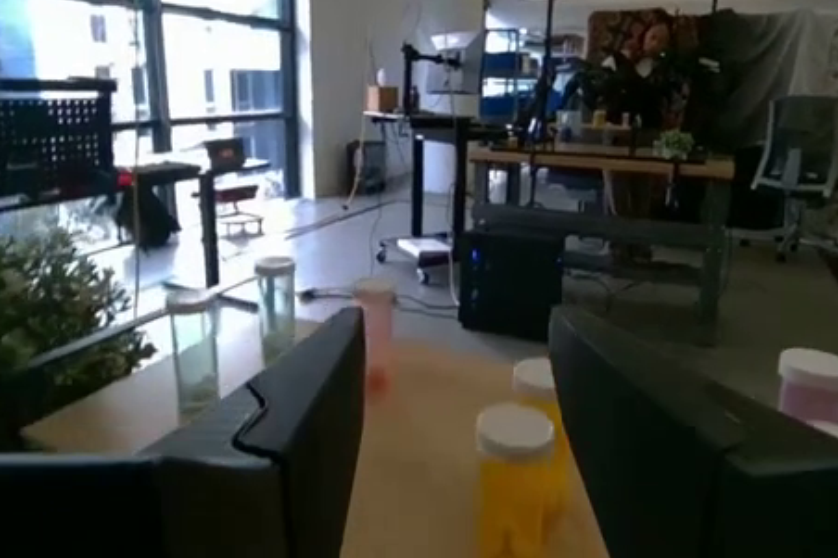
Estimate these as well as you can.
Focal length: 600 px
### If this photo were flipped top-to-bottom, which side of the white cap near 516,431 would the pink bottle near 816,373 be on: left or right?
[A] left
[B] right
B

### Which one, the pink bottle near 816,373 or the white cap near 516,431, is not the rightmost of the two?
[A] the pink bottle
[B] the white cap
B

